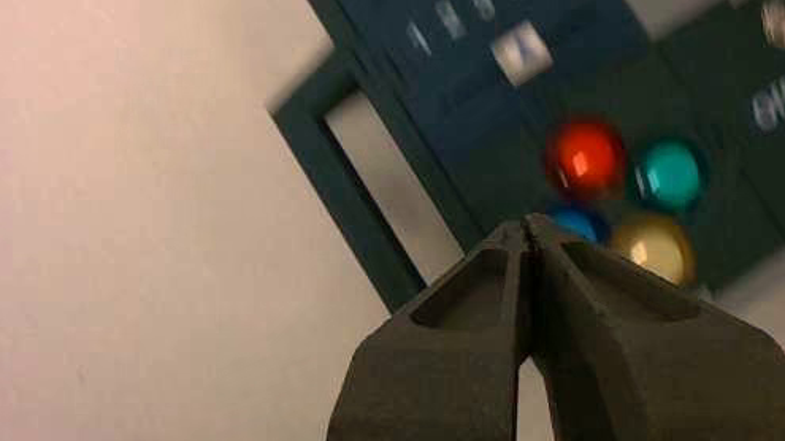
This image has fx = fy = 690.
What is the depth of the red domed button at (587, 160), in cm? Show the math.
Physical size ≈ 3.0 cm
Edge pixels: (587, 119), (587, 197)
Size in the image = 197 - 119 = 78 px
Distance = focal length × physical size / size in the image = 690 × 3.0 / 78 = 26.5 cm
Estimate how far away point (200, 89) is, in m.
0.358
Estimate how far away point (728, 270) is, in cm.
26.5
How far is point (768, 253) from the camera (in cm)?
26.6
